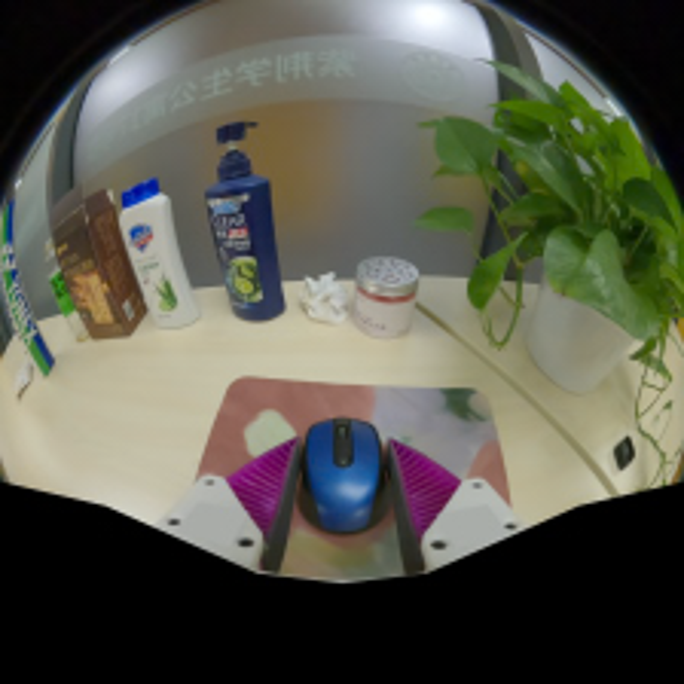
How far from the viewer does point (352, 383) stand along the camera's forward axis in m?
0.254

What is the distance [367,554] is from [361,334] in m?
0.228

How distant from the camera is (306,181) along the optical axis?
1.234 feet

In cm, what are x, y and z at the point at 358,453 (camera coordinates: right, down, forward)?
(1.0, 7.1, 15.9)

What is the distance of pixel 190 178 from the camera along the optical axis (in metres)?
0.342

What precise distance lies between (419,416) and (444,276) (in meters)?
0.366

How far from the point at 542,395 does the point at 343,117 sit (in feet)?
1.534

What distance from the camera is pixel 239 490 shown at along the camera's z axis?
3.64 inches

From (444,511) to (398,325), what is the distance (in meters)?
0.227

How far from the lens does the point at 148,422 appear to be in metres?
0.206

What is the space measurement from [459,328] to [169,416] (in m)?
0.347

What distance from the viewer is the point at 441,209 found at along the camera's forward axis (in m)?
0.218

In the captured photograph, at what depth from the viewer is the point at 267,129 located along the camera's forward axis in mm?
308

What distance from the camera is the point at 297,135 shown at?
1.051 feet

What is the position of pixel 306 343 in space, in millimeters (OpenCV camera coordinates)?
(-39, 3, 295)

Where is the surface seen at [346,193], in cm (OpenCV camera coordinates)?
(0.7, -24.3, 39.4)

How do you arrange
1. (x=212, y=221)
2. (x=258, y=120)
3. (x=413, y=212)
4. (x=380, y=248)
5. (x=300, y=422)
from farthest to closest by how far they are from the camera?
1. (x=380, y=248)
2. (x=413, y=212)
3. (x=258, y=120)
4. (x=212, y=221)
5. (x=300, y=422)

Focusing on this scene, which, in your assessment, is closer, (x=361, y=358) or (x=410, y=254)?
(x=361, y=358)

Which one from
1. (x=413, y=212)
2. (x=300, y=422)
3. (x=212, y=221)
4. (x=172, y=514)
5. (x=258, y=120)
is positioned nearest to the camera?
(x=172, y=514)

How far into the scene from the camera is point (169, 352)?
283mm

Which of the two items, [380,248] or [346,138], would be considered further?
[380,248]

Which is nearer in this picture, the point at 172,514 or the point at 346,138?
the point at 172,514

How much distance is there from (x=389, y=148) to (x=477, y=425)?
40.8 centimetres
